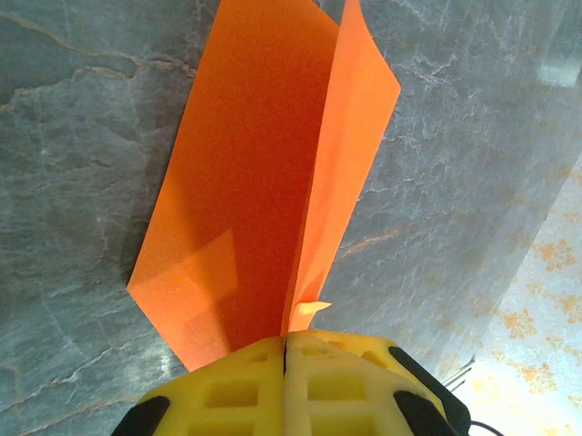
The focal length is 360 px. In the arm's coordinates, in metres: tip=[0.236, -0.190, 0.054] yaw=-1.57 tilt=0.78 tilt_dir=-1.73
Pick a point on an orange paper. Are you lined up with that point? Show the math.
Orange paper: pixel (294, 95)
Spot straight below the gripper: (203, 276)
Offset right in the picture ≈ 0.041 m
Offset up in the picture ≈ 0.051 m
Picture right, in the arm's axes = (cos(yaw), sin(yaw)) = (cos(-1.57), sin(-1.57)) = (0.001, -1.000)
Picture up, in the arm's axes = (-sin(yaw), cos(yaw)) = (1.000, 0.001)
Move = offset right · picture right + offset up · picture up = 0.041 · (0.001, -1.000) + 0.051 · (1.000, 0.001) = (0.051, -0.041) m
New position = tip + move = (0.236, -0.190) + (0.051, -0.041) = (0.287, -0.231) m
Length of the move = √(0.051² + (-0.041)²) = 0.065 m
Lined up (within 0.02 m)? 0.065 ≥ 0.02, so no
